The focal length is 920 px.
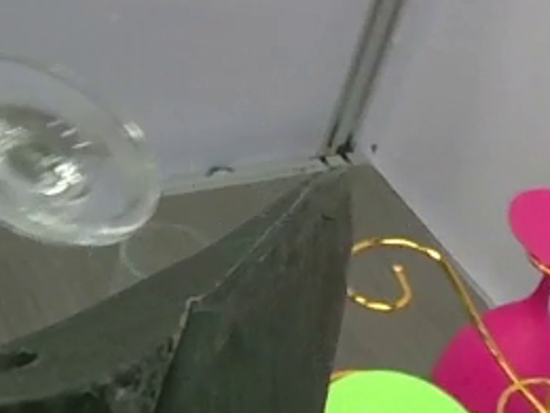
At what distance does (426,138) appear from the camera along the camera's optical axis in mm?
1027

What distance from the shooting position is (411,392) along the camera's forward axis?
14.57 inches

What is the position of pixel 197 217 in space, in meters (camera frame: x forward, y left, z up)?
(0.960, 0.070, -0.009)

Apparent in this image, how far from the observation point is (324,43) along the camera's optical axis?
1042 mm

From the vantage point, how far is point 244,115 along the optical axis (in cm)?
106.2

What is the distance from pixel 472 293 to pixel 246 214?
0.25 meters

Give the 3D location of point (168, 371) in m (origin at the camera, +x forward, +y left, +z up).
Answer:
(0.081, 0.008, -0.013)

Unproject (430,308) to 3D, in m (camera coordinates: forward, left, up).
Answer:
(0.931, -0.157, -0.103)

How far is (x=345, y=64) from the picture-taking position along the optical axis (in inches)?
42.53

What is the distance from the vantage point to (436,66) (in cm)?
99.5

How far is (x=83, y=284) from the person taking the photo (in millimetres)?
862

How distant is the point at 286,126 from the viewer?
1.11 m

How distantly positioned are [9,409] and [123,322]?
36 millimetres

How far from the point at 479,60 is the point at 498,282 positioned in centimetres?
23.7

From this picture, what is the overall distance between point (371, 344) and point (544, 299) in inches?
14.78

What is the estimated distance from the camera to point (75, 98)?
11.66 inches

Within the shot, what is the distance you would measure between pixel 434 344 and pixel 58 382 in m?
0.85
